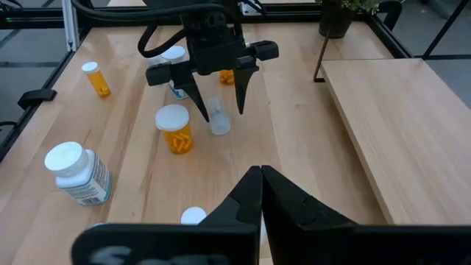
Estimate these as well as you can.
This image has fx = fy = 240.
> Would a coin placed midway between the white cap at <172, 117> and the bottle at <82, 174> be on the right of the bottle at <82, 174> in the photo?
yes
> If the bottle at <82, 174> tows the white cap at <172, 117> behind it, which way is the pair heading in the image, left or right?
left
